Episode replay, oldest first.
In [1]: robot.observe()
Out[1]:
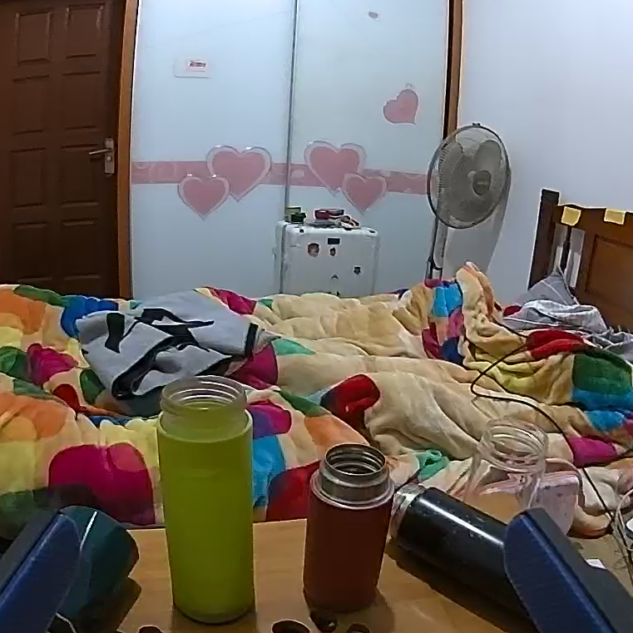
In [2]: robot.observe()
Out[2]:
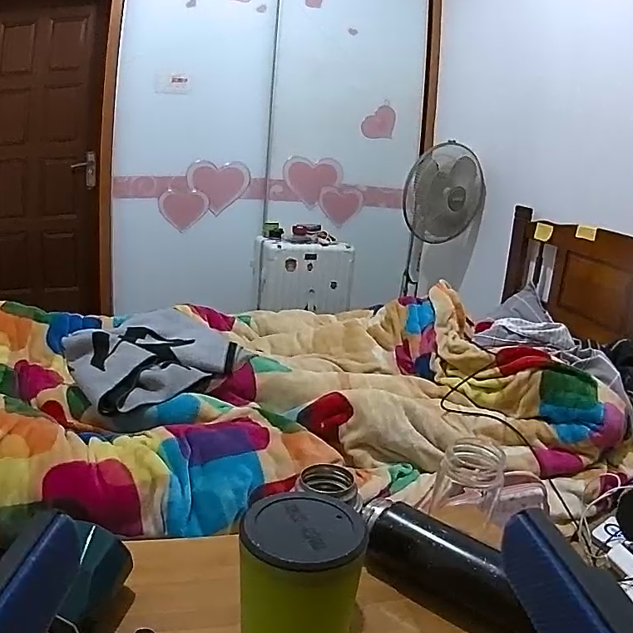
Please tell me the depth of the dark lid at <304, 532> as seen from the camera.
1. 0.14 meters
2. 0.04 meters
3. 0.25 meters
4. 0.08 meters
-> 3
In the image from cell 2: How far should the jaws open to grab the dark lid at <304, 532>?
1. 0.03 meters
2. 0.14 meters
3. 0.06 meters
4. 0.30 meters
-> 3
